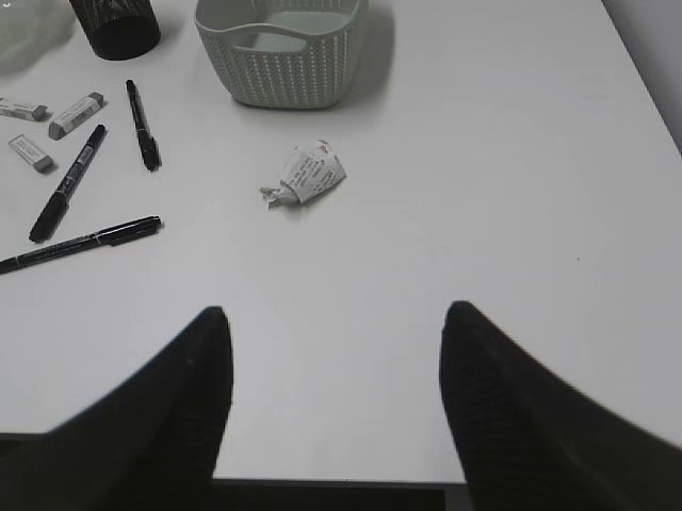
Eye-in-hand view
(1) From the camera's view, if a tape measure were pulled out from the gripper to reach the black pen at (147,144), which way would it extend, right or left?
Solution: left
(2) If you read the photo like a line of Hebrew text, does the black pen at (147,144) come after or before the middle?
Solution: after
